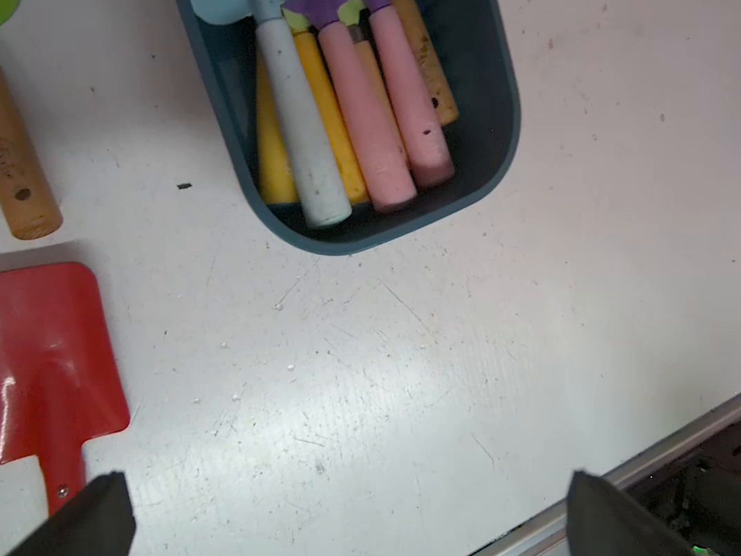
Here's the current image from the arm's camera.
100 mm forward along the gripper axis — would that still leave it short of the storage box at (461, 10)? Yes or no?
Yes
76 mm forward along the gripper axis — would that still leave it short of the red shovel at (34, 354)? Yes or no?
Yes
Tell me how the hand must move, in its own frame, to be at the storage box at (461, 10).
69 mm right, 76 mm up, 242 mm forward
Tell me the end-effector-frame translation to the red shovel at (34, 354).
154 mm left, 64 mm down, 120 mm forward
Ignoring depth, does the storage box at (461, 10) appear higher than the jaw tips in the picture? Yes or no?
Yes
